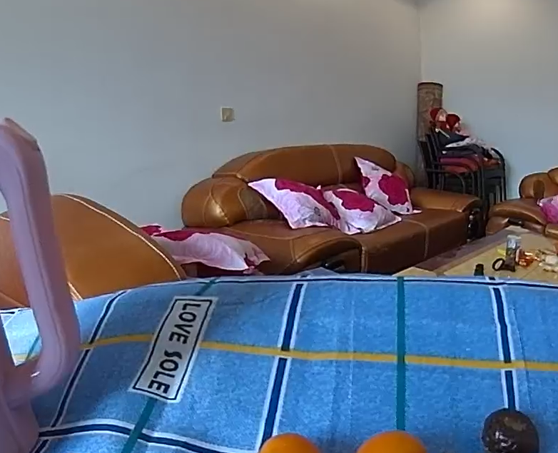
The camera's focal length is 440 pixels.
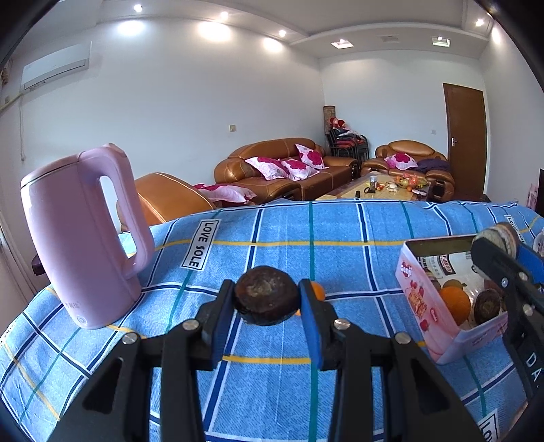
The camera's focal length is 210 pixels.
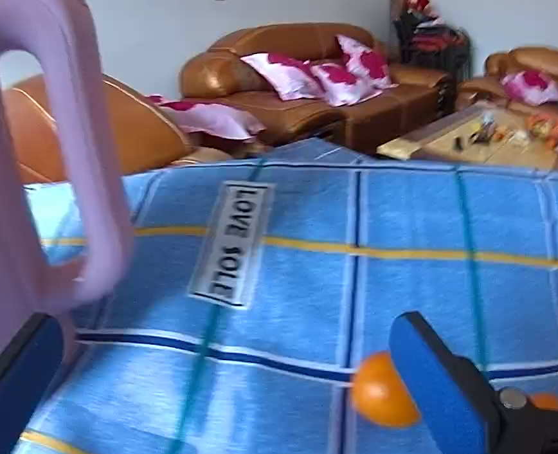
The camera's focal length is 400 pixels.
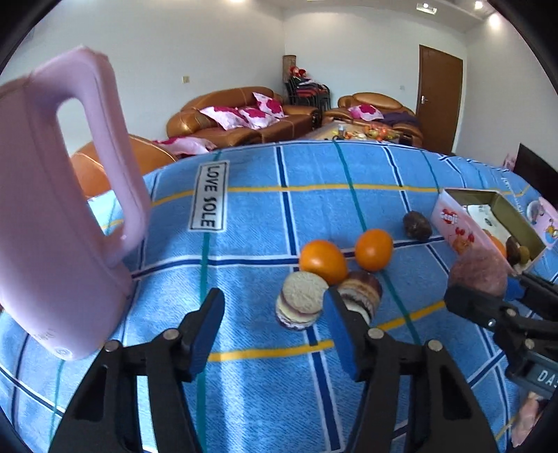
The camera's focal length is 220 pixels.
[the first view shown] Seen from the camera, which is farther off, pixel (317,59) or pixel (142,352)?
Pixel (317,59), it's more distant.
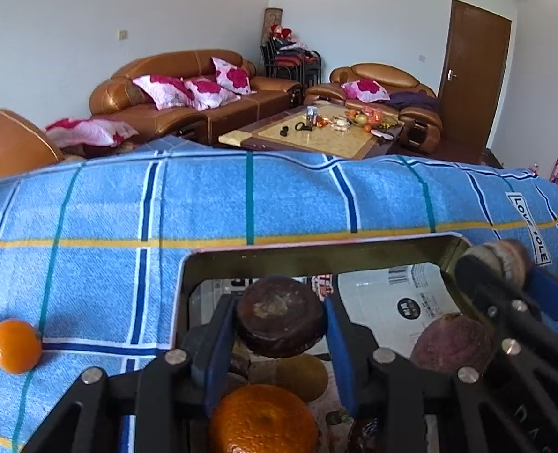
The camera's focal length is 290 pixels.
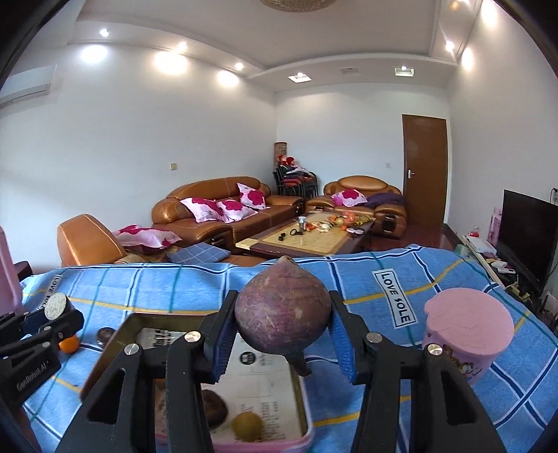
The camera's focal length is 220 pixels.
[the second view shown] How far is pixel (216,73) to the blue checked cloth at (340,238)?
Just about 9 feet.
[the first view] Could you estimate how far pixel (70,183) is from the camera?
The depth is 7 feet.
